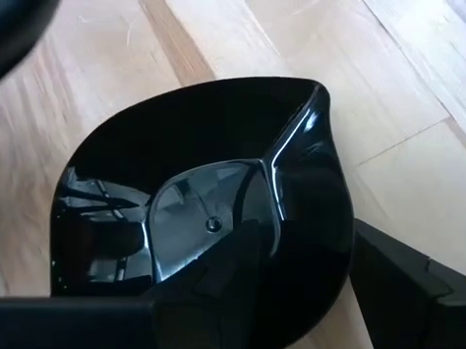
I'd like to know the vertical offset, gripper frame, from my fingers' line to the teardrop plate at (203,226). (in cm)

Target offset 0.6 centimeters up.

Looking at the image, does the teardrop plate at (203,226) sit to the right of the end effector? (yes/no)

no

